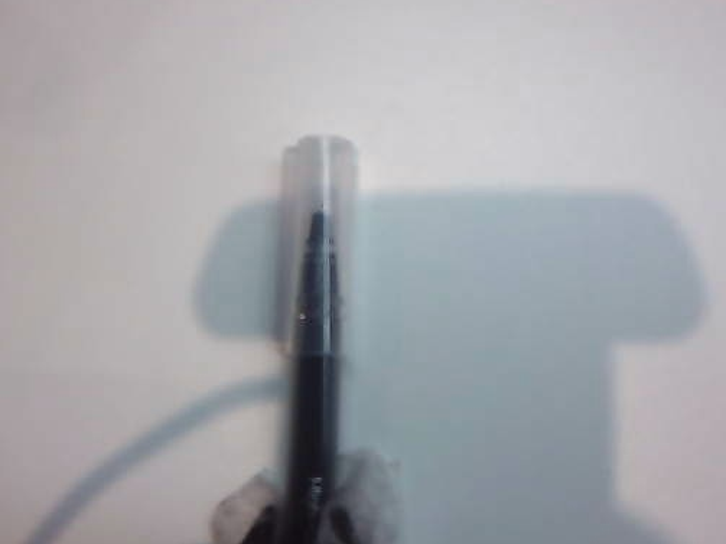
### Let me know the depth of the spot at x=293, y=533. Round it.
I'd estimate 9 centimeters.

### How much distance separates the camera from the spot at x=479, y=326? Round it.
10 centimeters from the camera.

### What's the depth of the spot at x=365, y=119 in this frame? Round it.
I'd estimate 11 centimeters.

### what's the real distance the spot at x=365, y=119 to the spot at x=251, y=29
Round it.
Just about 3 centimeters.

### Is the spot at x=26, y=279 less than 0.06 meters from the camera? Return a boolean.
False

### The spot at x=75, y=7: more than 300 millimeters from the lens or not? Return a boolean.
False

